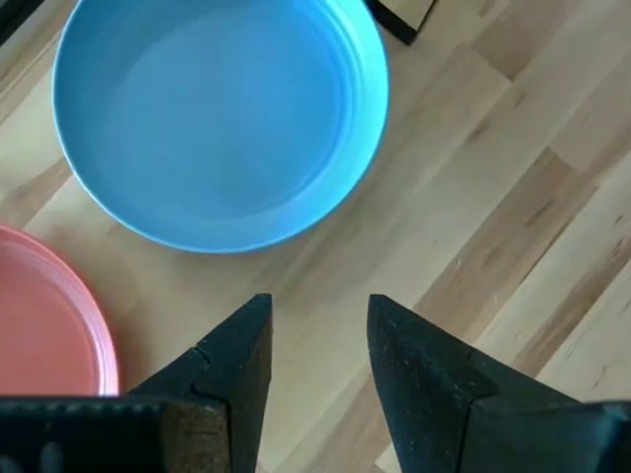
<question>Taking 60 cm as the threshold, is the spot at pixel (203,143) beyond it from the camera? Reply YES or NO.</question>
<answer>NO</answer>
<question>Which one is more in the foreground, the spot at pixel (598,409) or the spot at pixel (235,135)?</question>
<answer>The spot at pixel (598,409)</answer>
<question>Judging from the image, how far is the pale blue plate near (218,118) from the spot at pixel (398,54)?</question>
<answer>12.9 cm</answer>
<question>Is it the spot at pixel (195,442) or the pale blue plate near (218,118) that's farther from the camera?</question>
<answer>The pale blue plate near (218,118)</answer>
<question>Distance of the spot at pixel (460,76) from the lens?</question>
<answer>29.3 cm</answer>
